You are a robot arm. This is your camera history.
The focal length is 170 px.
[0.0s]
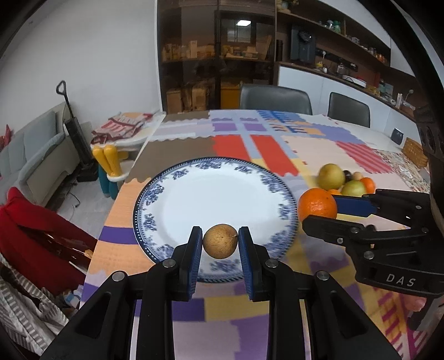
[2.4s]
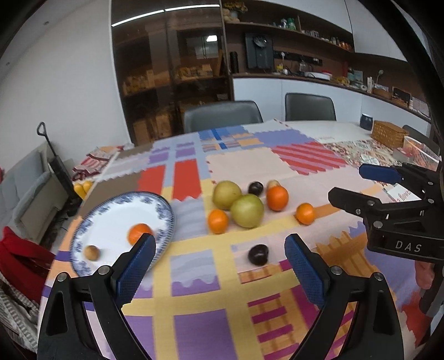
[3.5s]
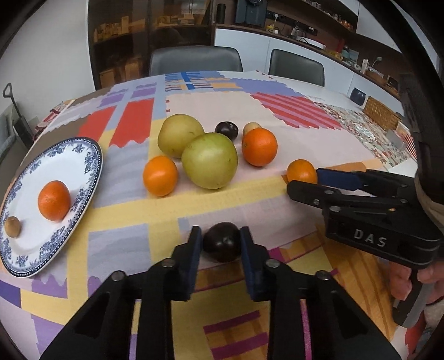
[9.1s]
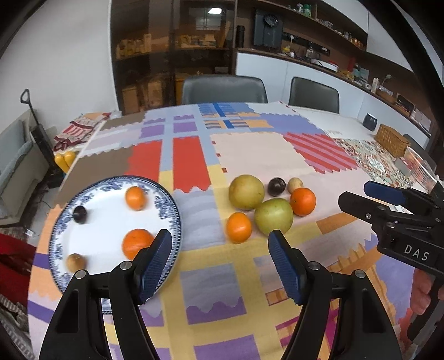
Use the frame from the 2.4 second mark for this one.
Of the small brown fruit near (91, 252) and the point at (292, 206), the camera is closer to the small brown fruit near (91, 252).
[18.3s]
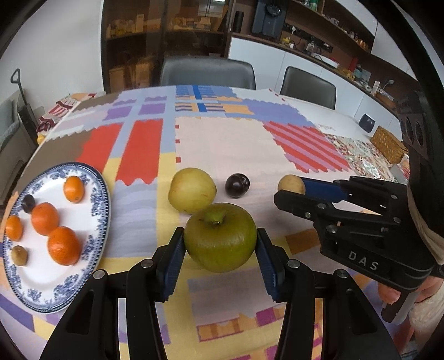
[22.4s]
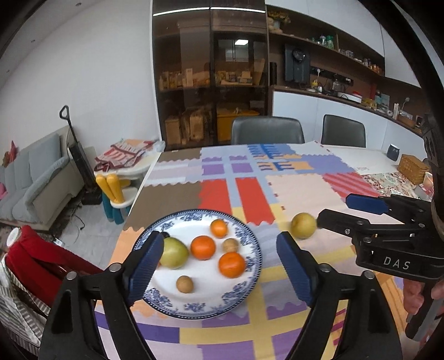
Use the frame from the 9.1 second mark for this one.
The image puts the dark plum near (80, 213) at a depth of 19cm.
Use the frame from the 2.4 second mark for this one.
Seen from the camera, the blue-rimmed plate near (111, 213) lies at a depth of 30cm.
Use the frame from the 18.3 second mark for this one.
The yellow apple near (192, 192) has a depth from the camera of 16cm.
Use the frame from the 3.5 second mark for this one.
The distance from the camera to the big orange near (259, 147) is 16cm.
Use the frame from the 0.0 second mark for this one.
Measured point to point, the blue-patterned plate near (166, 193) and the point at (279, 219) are 16cm apart.
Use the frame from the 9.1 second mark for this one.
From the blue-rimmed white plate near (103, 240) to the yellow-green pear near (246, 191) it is 20cm.
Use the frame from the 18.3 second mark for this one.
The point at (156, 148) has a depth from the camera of 25cm.
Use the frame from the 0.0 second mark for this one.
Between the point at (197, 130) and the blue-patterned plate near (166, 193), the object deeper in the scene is the point at (197, 130).
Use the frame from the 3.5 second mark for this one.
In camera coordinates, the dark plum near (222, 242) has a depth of 11cm.
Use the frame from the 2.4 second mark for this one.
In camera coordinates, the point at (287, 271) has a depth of 18cm.
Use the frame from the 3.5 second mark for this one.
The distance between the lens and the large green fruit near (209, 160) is 13cm.
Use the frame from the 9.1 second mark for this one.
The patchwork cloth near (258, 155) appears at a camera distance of 34cm.
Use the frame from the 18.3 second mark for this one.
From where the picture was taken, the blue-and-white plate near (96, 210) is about 15cm away.
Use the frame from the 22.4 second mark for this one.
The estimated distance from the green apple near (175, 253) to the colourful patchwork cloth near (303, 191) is 34cm.
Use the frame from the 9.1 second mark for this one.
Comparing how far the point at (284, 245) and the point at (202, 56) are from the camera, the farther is the point at (202, 56).
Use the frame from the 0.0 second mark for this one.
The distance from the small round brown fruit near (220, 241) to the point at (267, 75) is 143cm.
